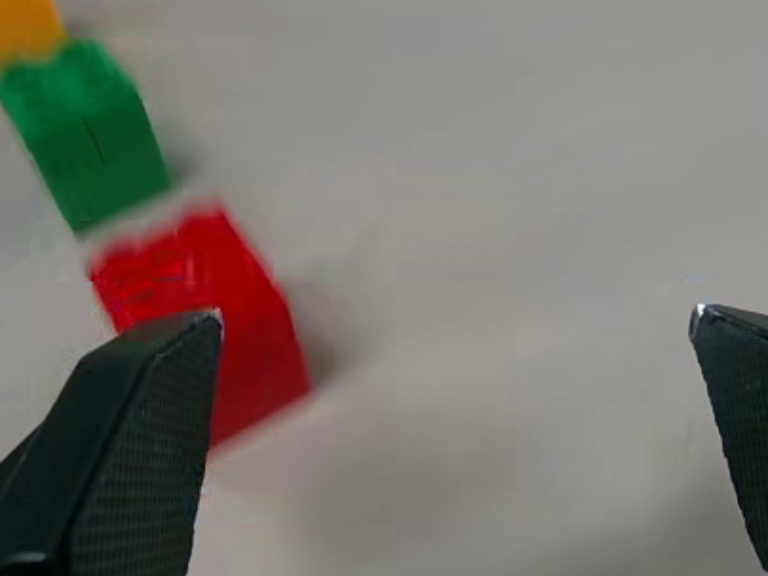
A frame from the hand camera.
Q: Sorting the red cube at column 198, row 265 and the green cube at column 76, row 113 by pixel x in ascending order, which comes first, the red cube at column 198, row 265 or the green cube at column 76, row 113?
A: the green cube
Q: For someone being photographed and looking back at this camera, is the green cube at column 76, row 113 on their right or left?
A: right
